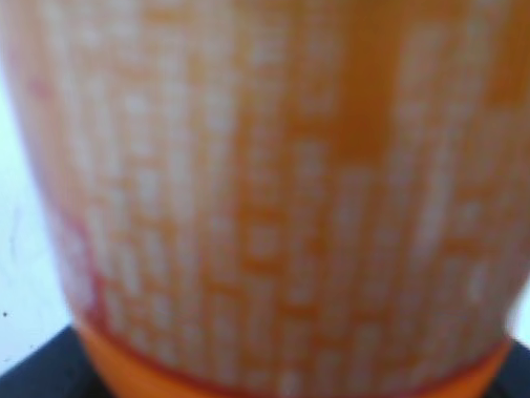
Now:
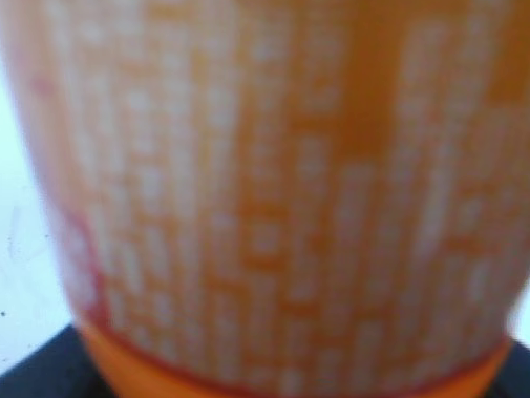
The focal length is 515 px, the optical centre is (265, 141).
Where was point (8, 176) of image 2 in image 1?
[9, 177]
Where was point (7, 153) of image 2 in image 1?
[8, 154]
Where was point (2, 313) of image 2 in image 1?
[4, 314]
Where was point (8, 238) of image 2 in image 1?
[10, 239]
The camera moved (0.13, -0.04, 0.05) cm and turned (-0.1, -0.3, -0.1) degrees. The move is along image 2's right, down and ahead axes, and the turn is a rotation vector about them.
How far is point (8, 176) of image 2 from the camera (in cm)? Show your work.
In image 1: (9, 177)
Lens distortion: small
Corrected for the turn = (9, 177) rotated by (0.1, 0.3, 0.1) degrees = (12, 176)
Parallax in x = 12 − 8 = 4 px, too small to triangulate
Depth ≈ 20.5 cm
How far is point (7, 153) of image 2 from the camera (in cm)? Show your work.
In image 1: (8, 154)
Lens distortion: small
Corrected for the turn = (8, 154) rotated by (0.1, 0.3, 0.1) degrees = (11, 153)
Parallax in x = 11 − 7 = 4 px, too small to triangulate
Depth ≈ 21.5 cm
